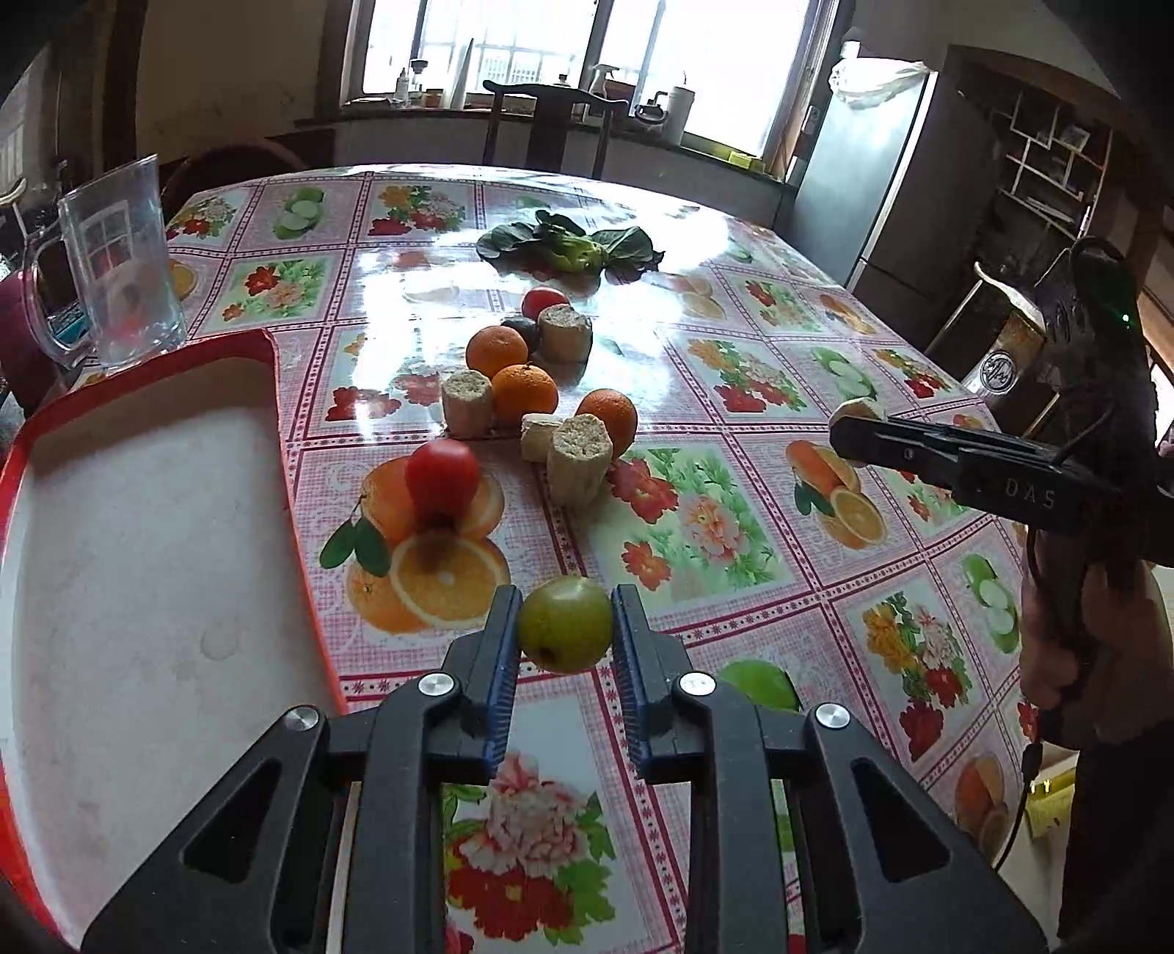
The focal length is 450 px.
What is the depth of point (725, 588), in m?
0.193
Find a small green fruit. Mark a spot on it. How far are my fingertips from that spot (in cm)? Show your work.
Where the fingertips would meet: pixel (563, 599), depth ≈ 13.1 cm
Small green fruit: pixel (565, 622), depth ≈ 10.5 cm
Forward = object depth - fingertip depth = 10.5 - 13.1 = -2.6 cm
Right of the fingertips ≈ 0.0 cm
Down from the fingertips ≈ -0.1 cm
Total distance = sqrt(forward^2 + right^2 + down^2) = sqrt((-2.6)^2 + 0.0^2 + (-0.1)^2) = 2.6 cm
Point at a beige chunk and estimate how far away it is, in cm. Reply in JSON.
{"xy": [857, 409], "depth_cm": 17.2}
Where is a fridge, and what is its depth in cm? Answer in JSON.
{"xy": [866, 169], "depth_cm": 102.1}
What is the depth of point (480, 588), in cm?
17.2
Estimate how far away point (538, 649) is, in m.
0.106
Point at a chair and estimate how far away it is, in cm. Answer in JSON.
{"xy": [543, 125], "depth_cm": 110.9}
